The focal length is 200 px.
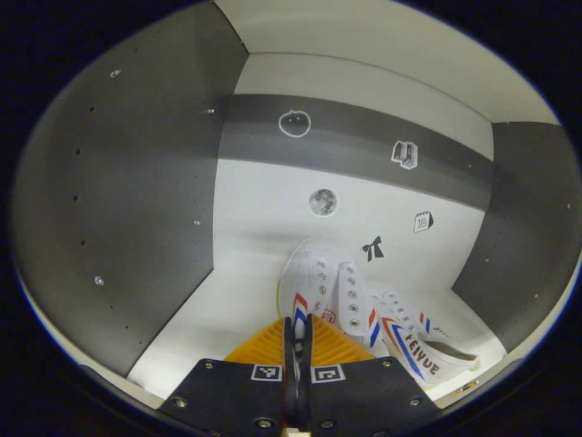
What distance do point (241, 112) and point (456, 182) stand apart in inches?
14.72

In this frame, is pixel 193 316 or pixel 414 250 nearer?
pixel 193 316

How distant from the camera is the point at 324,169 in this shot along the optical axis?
0.835 feet

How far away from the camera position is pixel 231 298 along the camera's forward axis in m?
0.259

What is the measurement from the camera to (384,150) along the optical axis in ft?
0.785

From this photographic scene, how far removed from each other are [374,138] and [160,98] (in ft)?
0.872

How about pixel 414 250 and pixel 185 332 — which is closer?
pixel 185 332

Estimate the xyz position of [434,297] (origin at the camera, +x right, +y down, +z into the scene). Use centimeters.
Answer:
(29.2, 18.4, 28.2)

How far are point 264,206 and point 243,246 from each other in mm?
82

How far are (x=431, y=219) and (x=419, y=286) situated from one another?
165 mm

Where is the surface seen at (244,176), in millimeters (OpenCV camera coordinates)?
(-67, -68, 263)

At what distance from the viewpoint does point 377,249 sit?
28.9 cm

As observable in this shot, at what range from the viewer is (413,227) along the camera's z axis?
273mm

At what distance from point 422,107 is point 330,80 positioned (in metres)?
0.157

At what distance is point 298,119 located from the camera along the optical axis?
233mm

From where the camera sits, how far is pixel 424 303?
267mm

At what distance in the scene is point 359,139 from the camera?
237mm

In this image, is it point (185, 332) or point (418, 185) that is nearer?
point (185, 332)

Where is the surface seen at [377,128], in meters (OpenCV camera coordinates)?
(0.122, -0.147, 0.229)

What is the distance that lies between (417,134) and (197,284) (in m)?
0.435

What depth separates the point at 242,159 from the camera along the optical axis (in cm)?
25.6
